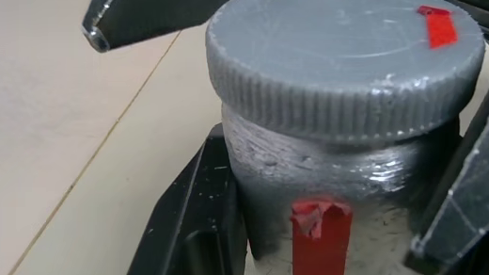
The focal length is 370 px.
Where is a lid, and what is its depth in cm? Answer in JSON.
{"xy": [333, 59], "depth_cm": 5.4}
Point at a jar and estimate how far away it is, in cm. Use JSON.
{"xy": [343, 179], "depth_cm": 5.7}
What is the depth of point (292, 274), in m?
0.070
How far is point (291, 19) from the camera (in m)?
0.064
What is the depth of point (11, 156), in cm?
28.4
